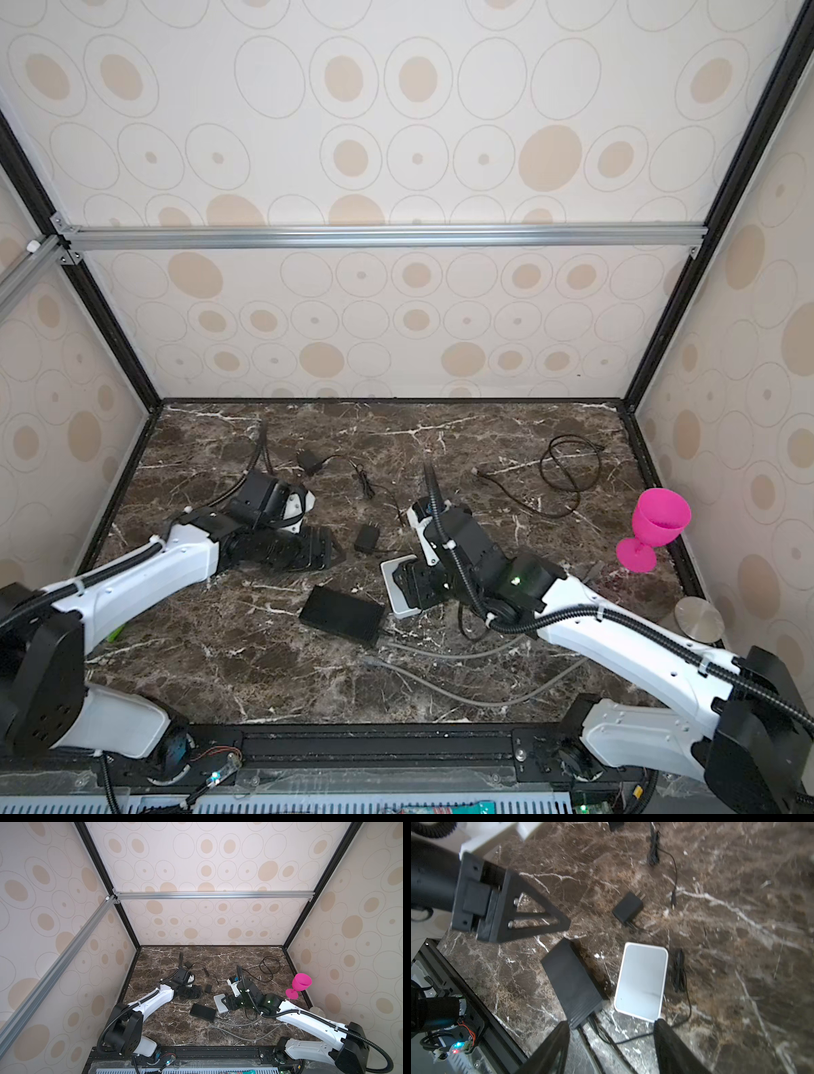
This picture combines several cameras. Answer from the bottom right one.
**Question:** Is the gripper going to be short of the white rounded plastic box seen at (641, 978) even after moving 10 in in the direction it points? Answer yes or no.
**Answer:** no

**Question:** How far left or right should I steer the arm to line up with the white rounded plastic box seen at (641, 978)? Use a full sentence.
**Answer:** Centering the tool tip on the white rounded plastic box seen at (641, 978) calls for a sideways translation of 4.8 cm to the right.

